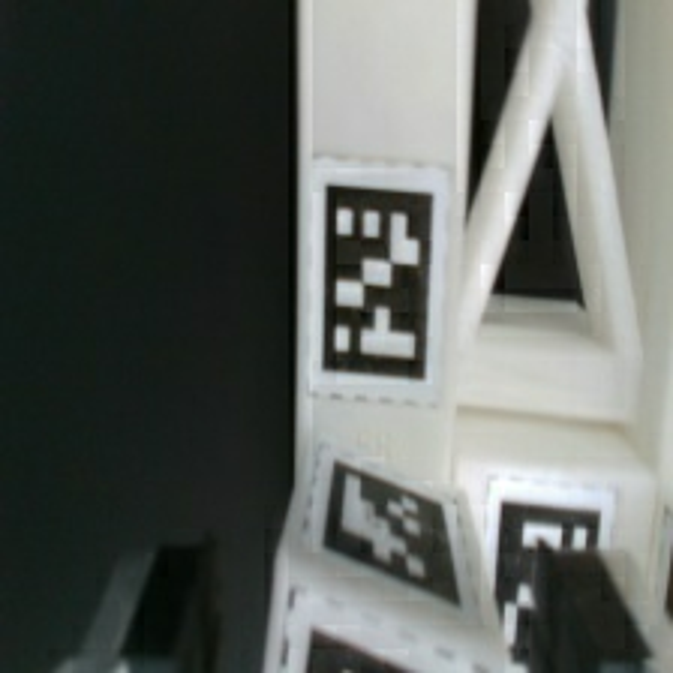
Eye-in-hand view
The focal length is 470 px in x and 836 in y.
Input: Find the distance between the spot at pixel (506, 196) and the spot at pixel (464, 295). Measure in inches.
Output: Looks like 0.6 inches.
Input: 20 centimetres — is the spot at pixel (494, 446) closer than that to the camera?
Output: Yes
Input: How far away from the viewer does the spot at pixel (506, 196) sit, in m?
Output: I'd estimate 0.103 metres.
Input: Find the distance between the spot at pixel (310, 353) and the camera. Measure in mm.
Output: Its depth is about 94 millimetres.
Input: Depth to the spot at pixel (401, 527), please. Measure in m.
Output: Depth: 0.075 metres.
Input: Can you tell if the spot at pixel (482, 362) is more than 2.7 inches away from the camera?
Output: Yes
